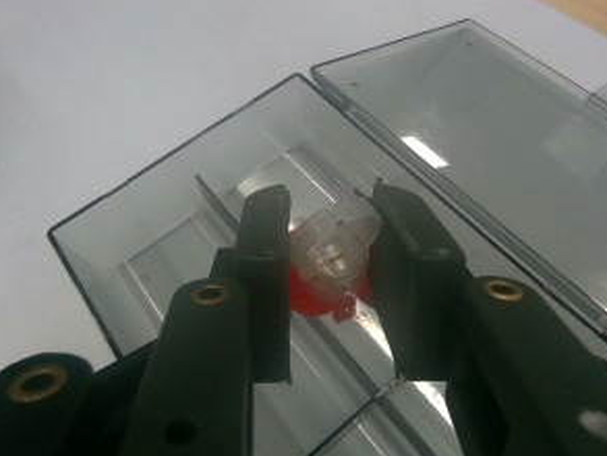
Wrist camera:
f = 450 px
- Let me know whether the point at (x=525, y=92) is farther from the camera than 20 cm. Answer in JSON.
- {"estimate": true}
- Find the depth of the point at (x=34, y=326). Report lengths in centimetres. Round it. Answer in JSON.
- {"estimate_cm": 20}
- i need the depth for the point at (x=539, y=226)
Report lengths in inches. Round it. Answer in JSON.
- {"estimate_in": 8}
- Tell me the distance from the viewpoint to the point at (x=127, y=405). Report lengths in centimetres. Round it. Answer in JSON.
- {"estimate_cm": 6}
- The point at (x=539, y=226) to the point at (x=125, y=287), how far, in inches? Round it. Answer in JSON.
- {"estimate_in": 7}
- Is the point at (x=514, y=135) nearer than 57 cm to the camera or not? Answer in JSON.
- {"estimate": true}
